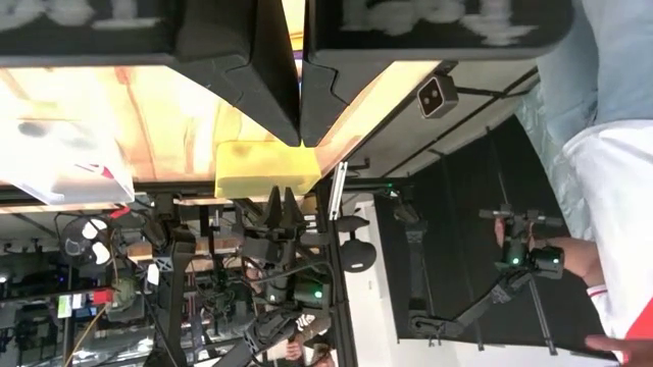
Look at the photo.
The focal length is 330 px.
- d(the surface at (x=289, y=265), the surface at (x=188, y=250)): 24.6 centimeters
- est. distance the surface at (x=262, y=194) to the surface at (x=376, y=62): 62.0 centimeters
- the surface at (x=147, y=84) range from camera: 39.4 centimeters
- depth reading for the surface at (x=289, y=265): 56.6 centimeters
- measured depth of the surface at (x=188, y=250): 67.8 centimeters
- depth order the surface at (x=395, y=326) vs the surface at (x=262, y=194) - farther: the surface at (x=395, y=326)
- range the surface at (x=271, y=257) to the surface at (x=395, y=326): 336.0 centimeters
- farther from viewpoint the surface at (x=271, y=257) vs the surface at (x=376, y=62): the surface at (x=271, y=257)
